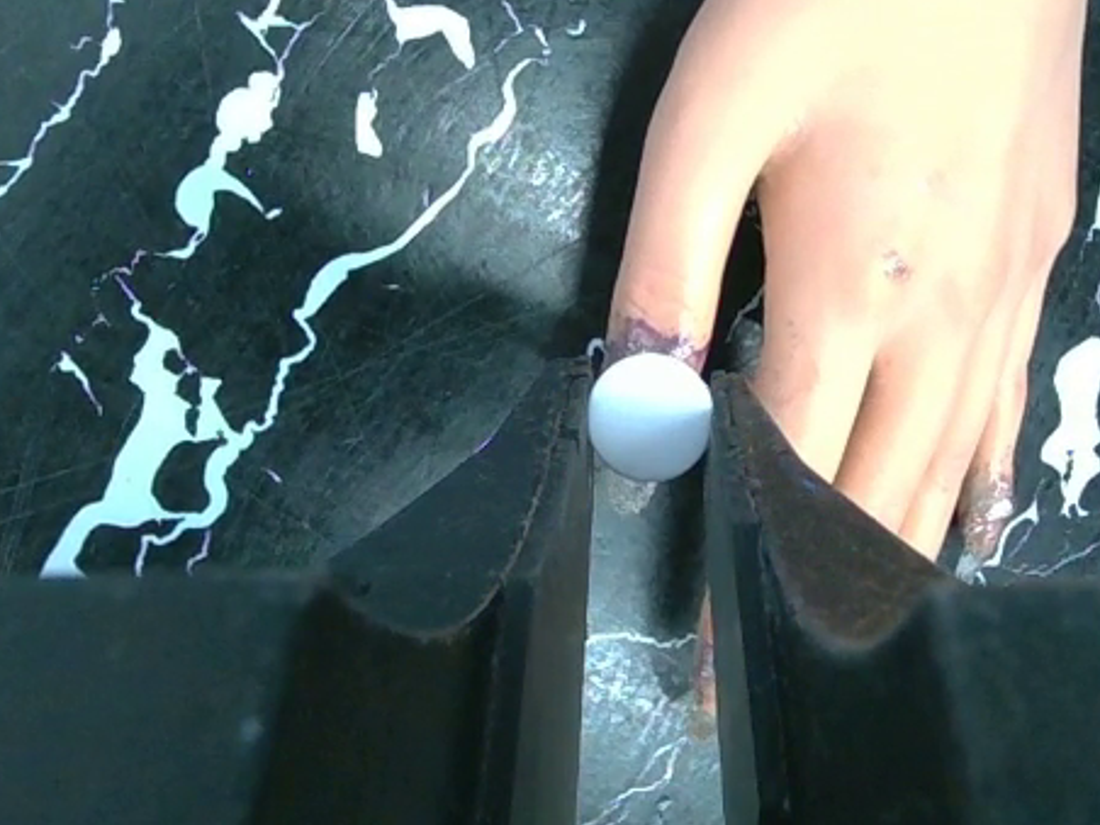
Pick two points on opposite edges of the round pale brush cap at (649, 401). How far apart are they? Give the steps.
Real span ≈ 1.6 cm
Edges: (649, 354), (649, 483)
Apparent span = 483 - 354 = 129 px
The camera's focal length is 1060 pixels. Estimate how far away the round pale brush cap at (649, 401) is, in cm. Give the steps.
Distance = focal length * real span / apparent span = 1060 * 1.6 / 129 = 13.1 cm
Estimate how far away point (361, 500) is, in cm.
18.7
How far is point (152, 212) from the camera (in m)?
0.173
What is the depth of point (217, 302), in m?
0.177
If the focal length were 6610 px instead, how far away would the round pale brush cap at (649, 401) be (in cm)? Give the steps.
Distance = focal length * real span / apparent span = 6610 * 1.6 / 129 = 82.0 cm
